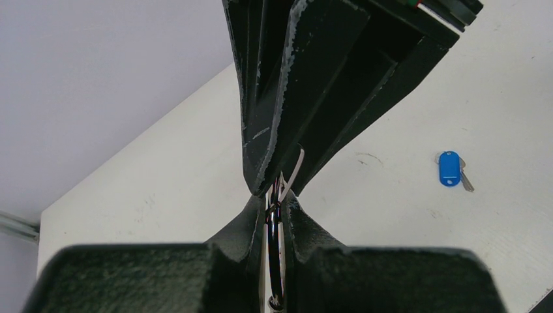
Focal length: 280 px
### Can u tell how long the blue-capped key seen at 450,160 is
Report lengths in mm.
46mm

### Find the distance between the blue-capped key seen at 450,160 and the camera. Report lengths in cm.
35.8cm

